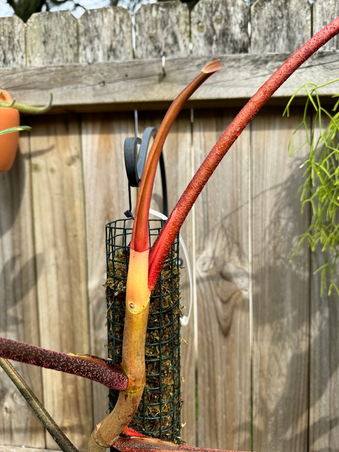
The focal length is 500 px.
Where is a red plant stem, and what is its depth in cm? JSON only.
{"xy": [155, 156], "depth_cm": 55.9}
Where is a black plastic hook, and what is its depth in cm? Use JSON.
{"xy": [140, 163], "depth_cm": 71.6}
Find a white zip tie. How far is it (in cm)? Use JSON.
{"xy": [188, 266], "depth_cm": 76.9}
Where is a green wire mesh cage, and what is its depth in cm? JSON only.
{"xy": [157, 333], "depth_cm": 68.7}
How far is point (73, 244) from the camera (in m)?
1.089
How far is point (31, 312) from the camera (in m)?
1.122
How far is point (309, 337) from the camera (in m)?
1.051
